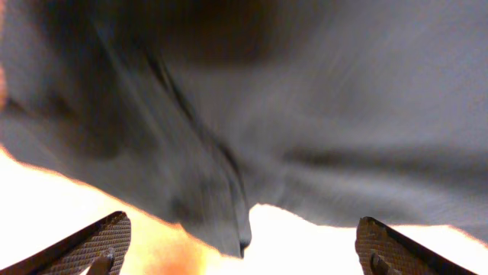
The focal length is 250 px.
the black garment at 332,87 relative offset (hand frame) (centimeters; use signs: + is right and up and forward): [4.8, 3.8, 6.2]
